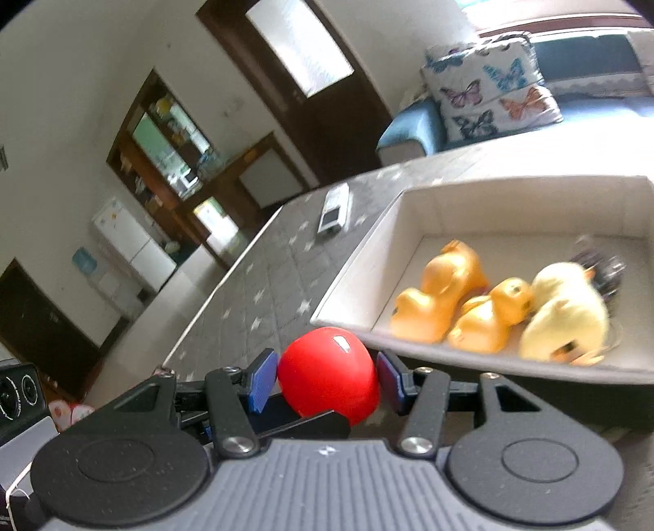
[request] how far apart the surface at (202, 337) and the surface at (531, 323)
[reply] 0.50 meters
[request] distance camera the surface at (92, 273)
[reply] 3.36 meters
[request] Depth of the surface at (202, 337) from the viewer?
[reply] 0.51 meters
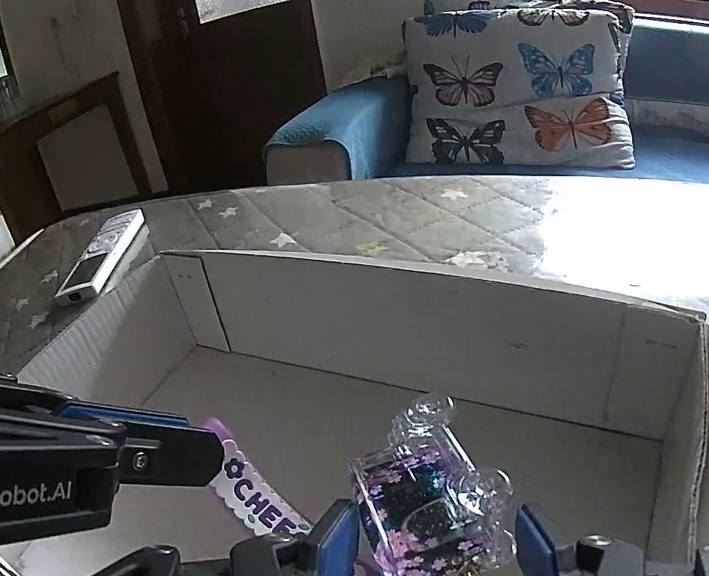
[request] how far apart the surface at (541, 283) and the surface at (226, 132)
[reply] 2.39 meters
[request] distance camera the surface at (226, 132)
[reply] 2.39 meters
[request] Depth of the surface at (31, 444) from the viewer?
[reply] 0.09 meters
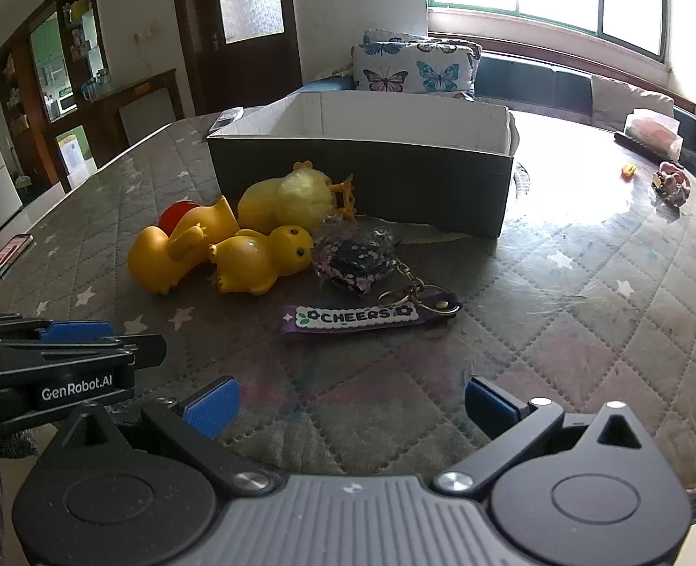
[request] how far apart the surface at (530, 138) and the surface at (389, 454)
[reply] 0.51 meters
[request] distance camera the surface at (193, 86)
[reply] 2.05 meters
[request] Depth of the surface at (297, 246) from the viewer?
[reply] 0.23 meters
